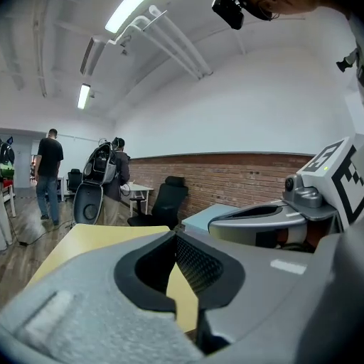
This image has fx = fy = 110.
Is the tabletop @ <93, 238> farther from the camera than the spot at pixel <255, 128>, or is it the other way around?
The spot at pixel <255, 128>.
Is the spot at pixel <205, 158> farther from the camera than the spot at pixel <151, 166>, or is it the other way around?
The spot at pixel <151, 166>.
Is the spot at pixel <165, 209> farther from the camera than the spot at pixel <206, 223>, or is it the other way around?
The spot at pixel <165, 209>.
From the camera, how far is the spot at pixel <139, 103>? Give it in metres.
2.50 m.
What's the depth to the spot at pixel <82, 154>? Give it in metres.
2.83 m.
Tell me the distance between the spot at pixel <165, 209> and the tabletop @ <93, 238>. Give it in metres.
0.72 m.
